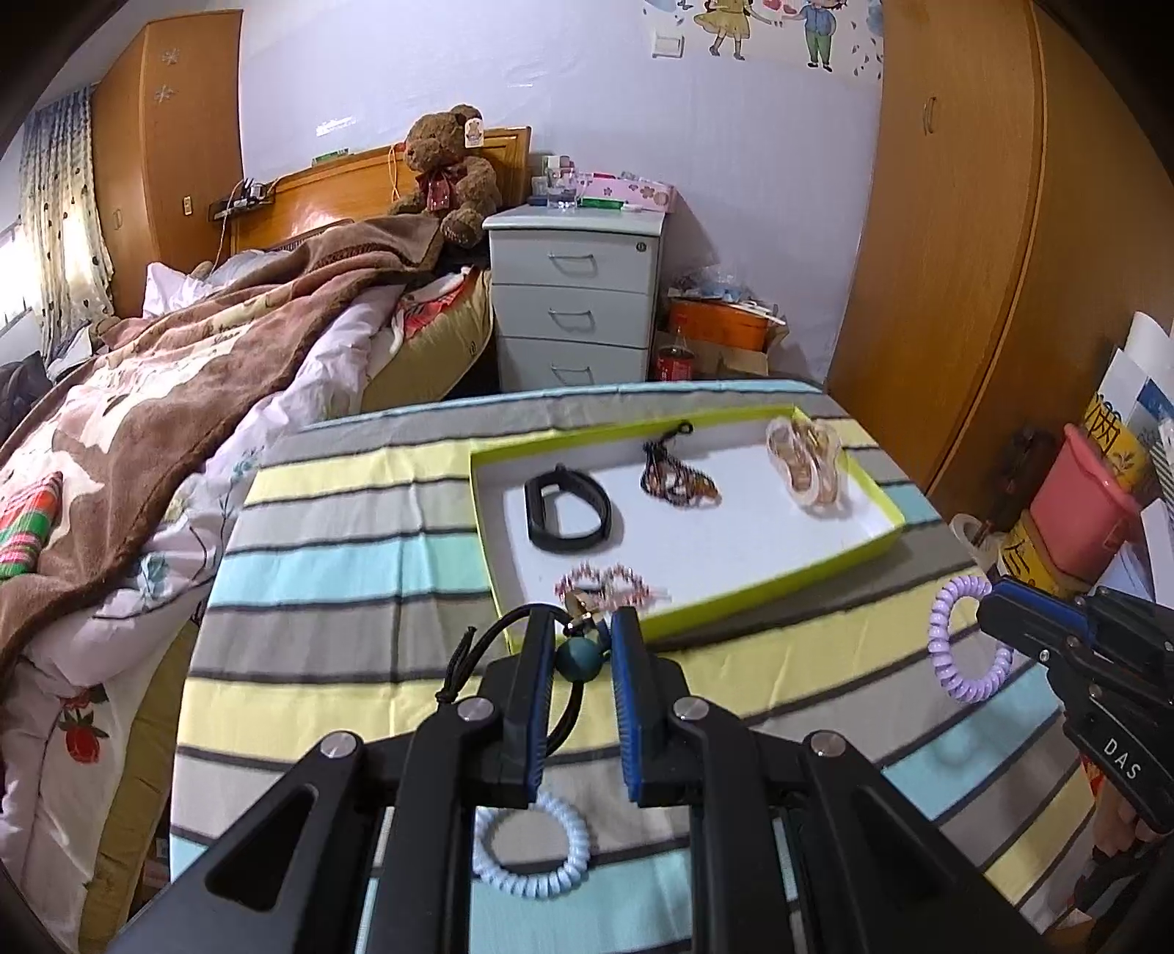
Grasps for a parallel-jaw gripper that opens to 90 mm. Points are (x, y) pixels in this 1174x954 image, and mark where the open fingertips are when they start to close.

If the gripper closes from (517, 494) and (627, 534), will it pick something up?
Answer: Yes

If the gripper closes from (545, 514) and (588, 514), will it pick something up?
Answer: No

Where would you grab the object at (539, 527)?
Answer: [[509, 514], [624, 514]]

